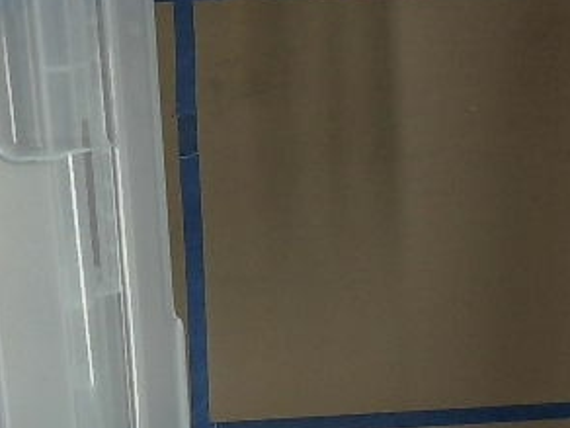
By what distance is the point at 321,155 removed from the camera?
1.564 ft

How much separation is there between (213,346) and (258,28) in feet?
0.57

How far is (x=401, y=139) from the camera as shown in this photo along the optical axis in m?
0.48

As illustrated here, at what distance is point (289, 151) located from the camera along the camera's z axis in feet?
1.56

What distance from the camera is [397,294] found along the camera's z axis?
1.642 ft

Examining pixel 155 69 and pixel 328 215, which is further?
pixel 328 215

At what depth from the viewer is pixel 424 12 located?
464mm

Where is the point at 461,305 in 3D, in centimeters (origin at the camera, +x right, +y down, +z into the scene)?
(9.6, 5.0, 50.6)

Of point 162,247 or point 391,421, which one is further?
point 391,421

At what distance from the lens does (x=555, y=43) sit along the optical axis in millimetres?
476

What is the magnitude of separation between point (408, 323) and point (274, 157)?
0.392 feet

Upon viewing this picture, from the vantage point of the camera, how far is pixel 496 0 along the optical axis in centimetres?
46.7

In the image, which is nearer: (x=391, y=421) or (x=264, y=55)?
(x=264, y=55)

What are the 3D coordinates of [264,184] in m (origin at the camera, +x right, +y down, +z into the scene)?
(-0.011, -0.015, 0.477)

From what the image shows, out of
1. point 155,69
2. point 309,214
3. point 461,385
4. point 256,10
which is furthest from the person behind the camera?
point 461,385

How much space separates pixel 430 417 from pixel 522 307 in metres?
0.08

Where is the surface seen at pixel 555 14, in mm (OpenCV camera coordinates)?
(138, -102, 472)

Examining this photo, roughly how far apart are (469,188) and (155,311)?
0.821ft

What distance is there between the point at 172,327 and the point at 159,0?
215 millimetres

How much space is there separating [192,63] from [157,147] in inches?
7.42

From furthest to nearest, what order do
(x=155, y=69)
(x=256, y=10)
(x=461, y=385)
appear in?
(x=461, y=385) → (x=256, y=10) → (x=155, y=69)

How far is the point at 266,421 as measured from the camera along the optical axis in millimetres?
511

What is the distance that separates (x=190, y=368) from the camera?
50.1 cm
